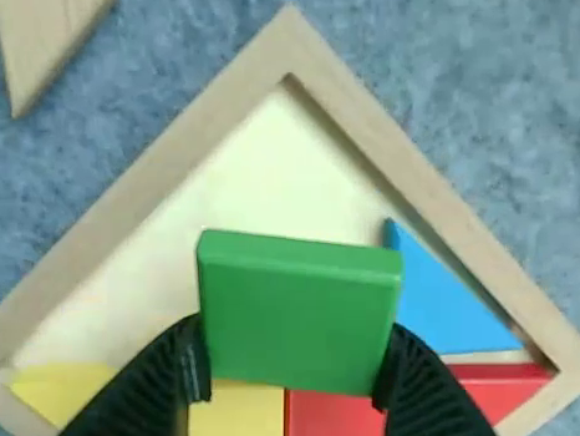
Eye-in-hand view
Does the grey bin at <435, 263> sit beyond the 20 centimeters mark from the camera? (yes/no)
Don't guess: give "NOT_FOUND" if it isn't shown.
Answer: NOT_FOUND
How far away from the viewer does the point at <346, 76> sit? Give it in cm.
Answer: From where the picture was taken, the point at <346, 76> is about 12.2 centimeters away.
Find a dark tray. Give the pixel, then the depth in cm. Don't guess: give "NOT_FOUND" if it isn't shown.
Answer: NOT_FOUND
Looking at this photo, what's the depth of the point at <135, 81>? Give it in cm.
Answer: From the lens, the point at <135, 81> is about 12.9 centimeters away.
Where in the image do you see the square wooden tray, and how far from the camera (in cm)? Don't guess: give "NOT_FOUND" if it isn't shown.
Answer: <374, 118>, 12.4 centimeters
